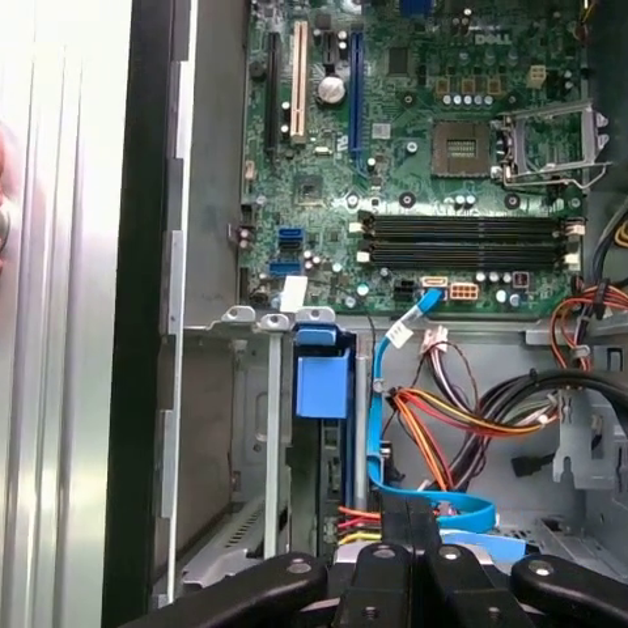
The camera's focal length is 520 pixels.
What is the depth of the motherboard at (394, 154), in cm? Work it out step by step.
Real size: about 24.9 cm
Edges: (244, 151), (592, 160)
Apparent size = sqrt((592 - 244)^2 + (160 - 151)^2) = 348 px
Distance from the camera = focal length * real size / apparent size = 520 * 24.9 / 348 = 37.2 cm
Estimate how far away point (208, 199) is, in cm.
31.9
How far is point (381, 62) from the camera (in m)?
0.388
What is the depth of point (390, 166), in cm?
38.2
